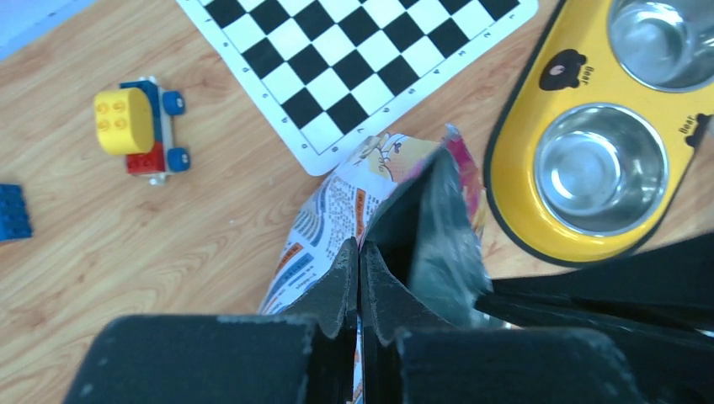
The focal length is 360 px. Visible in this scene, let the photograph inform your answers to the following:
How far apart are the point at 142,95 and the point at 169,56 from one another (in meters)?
0.089

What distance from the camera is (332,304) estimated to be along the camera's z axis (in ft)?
0.274

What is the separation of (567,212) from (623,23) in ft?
0.734

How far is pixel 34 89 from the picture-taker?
0.421m

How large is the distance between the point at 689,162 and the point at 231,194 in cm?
50.0

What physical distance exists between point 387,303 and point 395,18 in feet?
1.362

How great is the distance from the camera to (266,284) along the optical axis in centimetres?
41.7

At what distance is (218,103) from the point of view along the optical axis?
0.421m

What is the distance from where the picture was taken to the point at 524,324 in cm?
12.2

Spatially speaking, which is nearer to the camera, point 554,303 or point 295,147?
point 554,303

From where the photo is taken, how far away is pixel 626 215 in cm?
38.5

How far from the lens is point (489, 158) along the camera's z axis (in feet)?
1.360

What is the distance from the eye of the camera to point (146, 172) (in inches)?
14.87

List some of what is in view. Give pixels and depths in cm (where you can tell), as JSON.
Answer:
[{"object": "blue brick", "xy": [13, 210]}, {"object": "printed bag", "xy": [336, 202]}, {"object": "toy car", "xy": [135, 126], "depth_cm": 34.3}]

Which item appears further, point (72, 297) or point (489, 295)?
point (72, 297)

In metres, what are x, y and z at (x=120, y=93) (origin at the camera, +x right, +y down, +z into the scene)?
(-0.227, -0.106, 0.338)

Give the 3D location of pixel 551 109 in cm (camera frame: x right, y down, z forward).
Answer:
(19.6, -10.0, 37.7)
